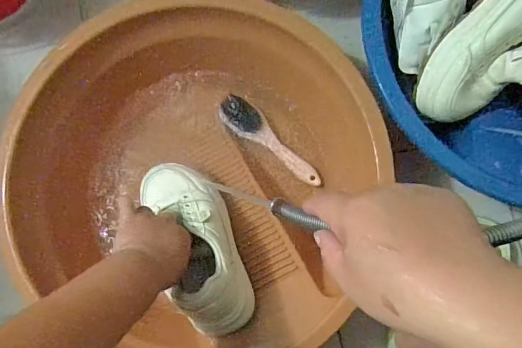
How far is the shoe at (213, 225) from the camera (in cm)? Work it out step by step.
Edge pixels: (168, 162), (224, 335)
True span parallel to the image plane: about 22.9 cm
Apparent span = sqrt((224 - 168)^2 + (335 - 162)^2) = 182 px
Focal length: about 420 px
Depth = focal length * true span / apparent span = 420 * 22.9 / 182 = 52.8 cm
